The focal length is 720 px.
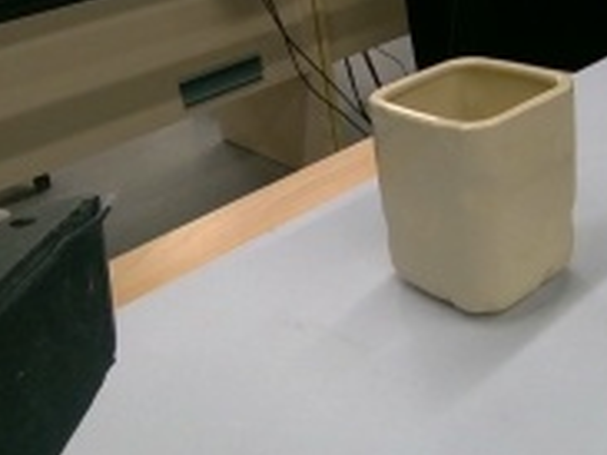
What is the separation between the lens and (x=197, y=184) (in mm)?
2001

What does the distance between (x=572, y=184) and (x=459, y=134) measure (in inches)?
3.24

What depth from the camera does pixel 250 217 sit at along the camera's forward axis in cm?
54.0

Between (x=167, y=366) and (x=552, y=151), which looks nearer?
(x=552, y=151)

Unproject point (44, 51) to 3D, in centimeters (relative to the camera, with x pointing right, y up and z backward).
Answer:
(-47.5, 32.6, -134.3)

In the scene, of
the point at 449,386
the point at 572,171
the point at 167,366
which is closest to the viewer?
the point at 449,386

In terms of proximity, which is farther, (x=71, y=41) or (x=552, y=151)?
(x=71, y=41)

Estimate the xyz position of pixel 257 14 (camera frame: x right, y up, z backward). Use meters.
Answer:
(-0.100, 0.467, -1.564)

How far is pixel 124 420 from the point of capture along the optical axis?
346mm

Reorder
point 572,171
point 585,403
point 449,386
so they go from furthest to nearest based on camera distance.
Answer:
point 572,171 → point 449,386 → point 585,403

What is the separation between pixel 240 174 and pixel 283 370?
1676 millimetres

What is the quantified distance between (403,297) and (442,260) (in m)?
0.045

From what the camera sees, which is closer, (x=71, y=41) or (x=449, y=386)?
(x=449, y=386)

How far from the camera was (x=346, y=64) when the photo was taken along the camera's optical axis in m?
1.852

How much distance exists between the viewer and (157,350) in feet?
1.274

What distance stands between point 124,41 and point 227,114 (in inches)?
29.02

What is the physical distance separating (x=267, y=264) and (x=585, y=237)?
0.189 m

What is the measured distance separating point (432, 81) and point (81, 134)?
1195 millimetres

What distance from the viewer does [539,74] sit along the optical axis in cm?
34.7

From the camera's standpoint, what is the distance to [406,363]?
13.54 inches

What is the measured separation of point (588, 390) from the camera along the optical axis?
30.7 cm

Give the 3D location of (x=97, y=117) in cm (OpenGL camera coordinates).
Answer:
(-40.7, 22.1, -145.6)

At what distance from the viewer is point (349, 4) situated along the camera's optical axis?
5.506 ft
